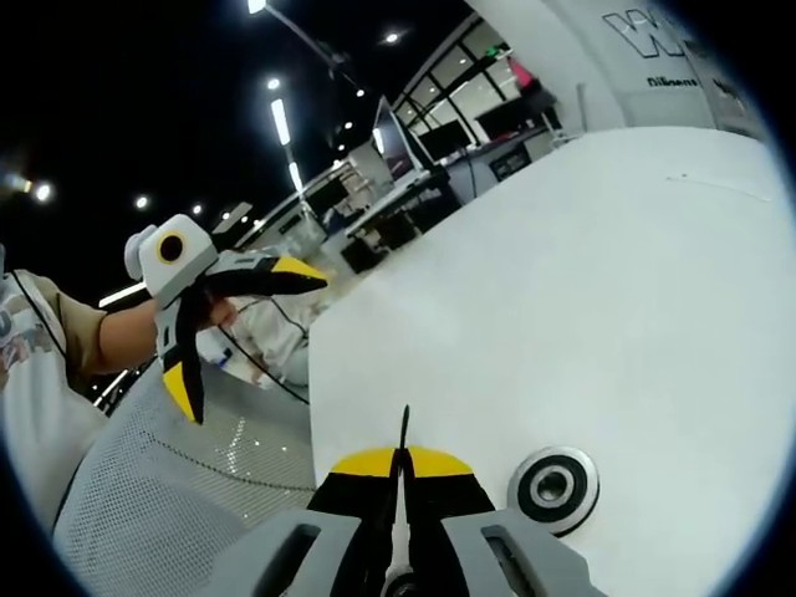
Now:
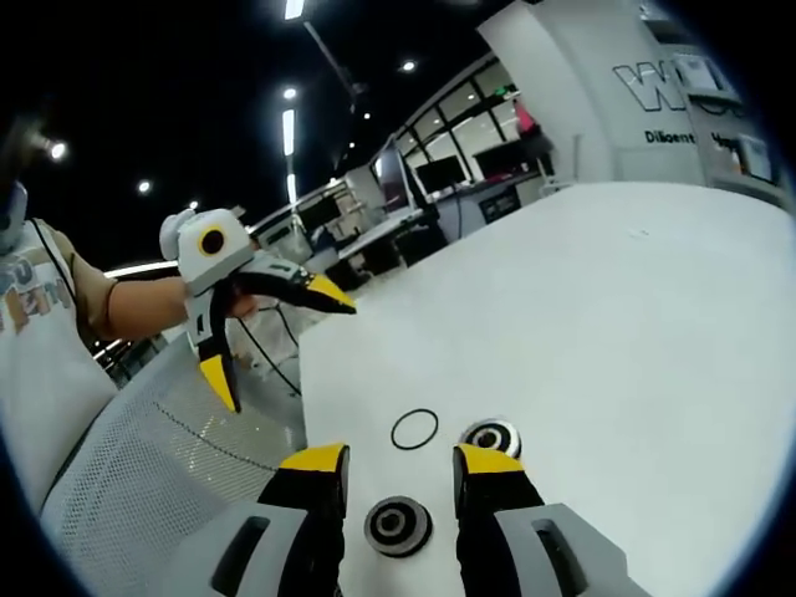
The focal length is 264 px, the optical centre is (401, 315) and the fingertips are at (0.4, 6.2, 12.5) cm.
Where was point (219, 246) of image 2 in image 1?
[179, 252]
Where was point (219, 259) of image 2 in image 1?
[182, 265]
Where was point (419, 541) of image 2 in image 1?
out of view
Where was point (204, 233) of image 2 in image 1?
[161, 241]
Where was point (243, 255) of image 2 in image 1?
[207, 257]
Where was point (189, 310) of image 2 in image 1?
[158, 324]
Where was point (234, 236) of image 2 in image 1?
[193, 239]
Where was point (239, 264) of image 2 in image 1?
[204, 267]
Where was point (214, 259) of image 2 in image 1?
[176, 266]
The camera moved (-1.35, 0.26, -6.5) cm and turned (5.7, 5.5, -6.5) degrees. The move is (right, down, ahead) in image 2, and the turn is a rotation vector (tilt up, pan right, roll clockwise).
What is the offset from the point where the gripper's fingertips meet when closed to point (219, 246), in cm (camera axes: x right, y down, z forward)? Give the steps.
Same point in image 1: (179, 252)
Lens distortion: too large to triangulate
Depth ≈ 19.1 cm
Right of the camera ≈ -16.4 cm
Down from the camera ≈ -6.2 cm
From the fingertips = (right, down, depth) − fingertips = (-16.4, -6.2, 19.1) − (0.4, 6.2, 12.5) = (-16.8, -12.4, 6.6) cm
If I closed now, would that point be between the fingertips? no
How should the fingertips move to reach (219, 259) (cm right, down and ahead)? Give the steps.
Same point in image 1: (182, 265)
Lens distortion: too large to triangulate
Depth ≈ 19.4 cm
Right of the camera ≈ -16.5 cm
Down from the camera ≈ -5.1 cm
From the fingertips = (right, down, depth) − fingertips = (-16.5, -5.1, 19.4) − (0.4, 6.2, 12.5) = (-16.9, -11.3, 6.9) cm
If I closed now, would that point be between the fingertips? no
